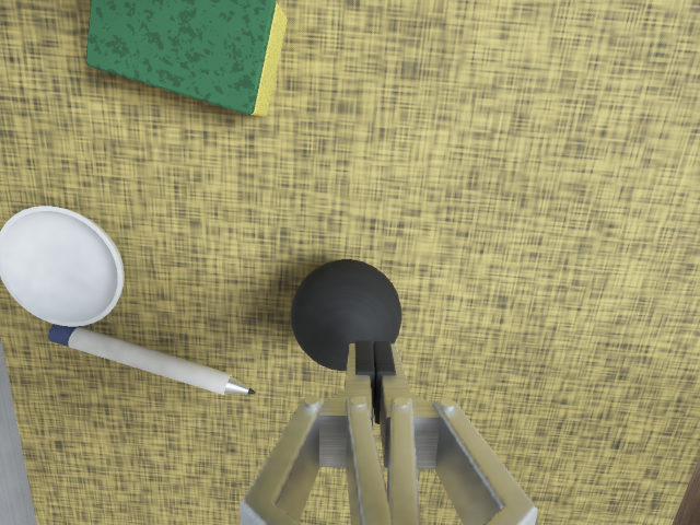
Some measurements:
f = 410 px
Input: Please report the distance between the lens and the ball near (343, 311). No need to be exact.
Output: 8 inches or so.
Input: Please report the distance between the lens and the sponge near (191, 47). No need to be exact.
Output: 8 inches or so.
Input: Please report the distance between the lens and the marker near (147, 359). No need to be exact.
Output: 11 inches or so.
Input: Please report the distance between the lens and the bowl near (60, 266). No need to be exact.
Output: 11 inches or so.
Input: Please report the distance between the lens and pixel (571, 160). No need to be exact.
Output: 10 inches or so.
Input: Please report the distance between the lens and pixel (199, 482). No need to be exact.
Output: 13 inches or so.
